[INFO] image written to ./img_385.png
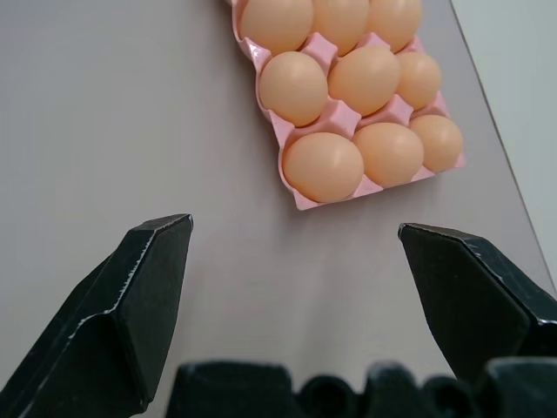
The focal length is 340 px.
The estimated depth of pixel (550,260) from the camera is 28 centimetres.
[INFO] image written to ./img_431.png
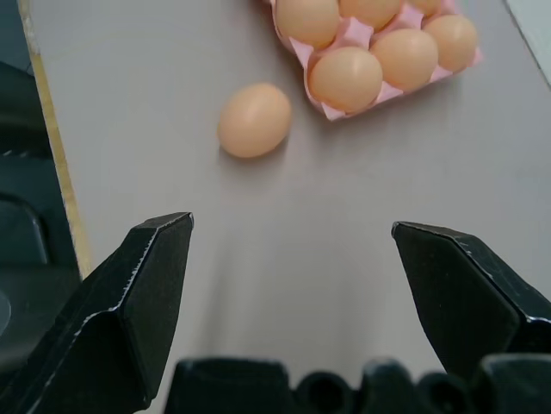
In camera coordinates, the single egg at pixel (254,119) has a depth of 19 centimetres.
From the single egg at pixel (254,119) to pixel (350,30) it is 9 centimetres.
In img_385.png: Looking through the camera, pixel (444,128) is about 22 centimetres away.
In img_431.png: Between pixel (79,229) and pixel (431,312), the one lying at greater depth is pixel (79,229).
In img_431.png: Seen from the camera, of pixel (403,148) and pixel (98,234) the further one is pixel (403,148).
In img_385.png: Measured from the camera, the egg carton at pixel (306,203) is 18 centimetres away.
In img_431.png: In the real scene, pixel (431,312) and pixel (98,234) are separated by 17 centimetres, point to point.
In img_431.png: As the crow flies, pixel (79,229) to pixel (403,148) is 21 centimetres.
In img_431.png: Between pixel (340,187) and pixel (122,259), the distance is 17 centimetres.
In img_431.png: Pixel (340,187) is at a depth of 22 centimetres.
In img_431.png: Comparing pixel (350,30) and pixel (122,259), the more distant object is pixel (350,30).
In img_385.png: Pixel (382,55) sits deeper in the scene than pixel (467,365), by 13 centimetres.
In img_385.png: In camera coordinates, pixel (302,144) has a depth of 19 centimetres.
